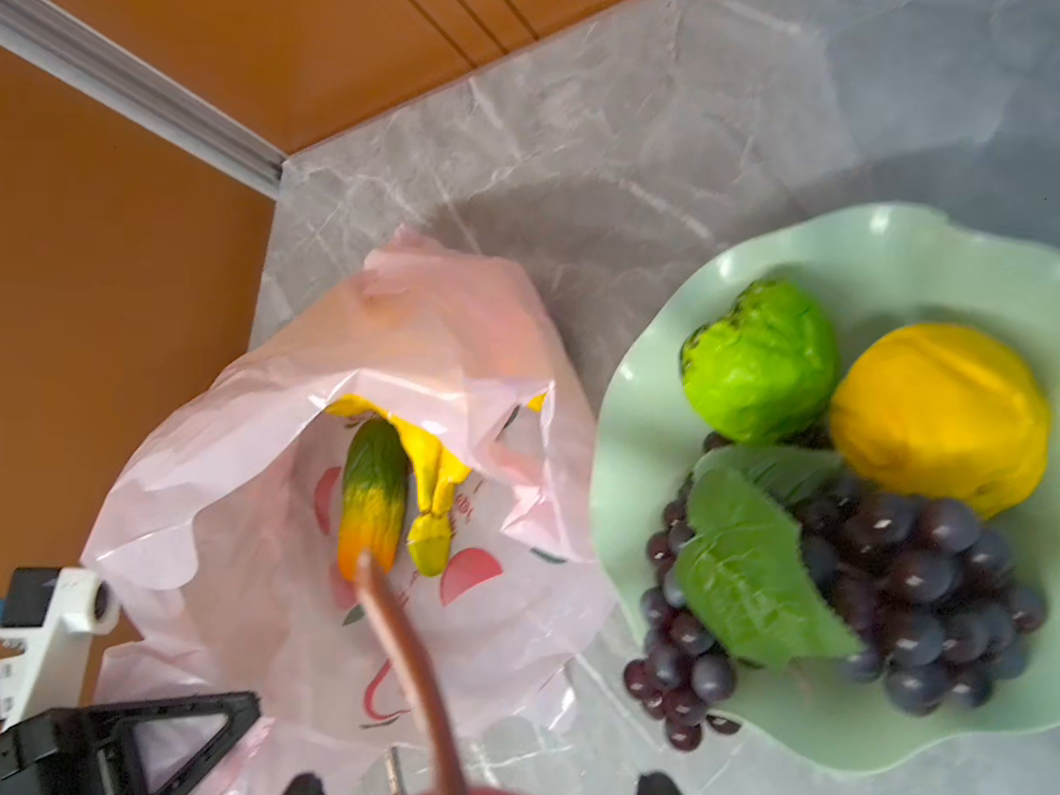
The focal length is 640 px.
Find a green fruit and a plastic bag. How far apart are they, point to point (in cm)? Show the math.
Green fruit: pixel (761, 363), depth ≈ 28.5 cm
Plastic bag: pixel (433, 335), depth ≈ 31.2 cm
Offset across the image ≈ 15.0 cm
Depth offset = 31.2 - 28.5 = 2.7 cm
Straight-line distance = √(offset across the image² + depth offset²) = √(15.0² + 2.7²) = 15.2 cm
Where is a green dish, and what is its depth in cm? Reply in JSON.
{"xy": [888, 264], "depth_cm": 29.2}
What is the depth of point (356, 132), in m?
0.685
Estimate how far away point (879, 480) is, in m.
0.271
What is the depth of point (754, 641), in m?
0.243
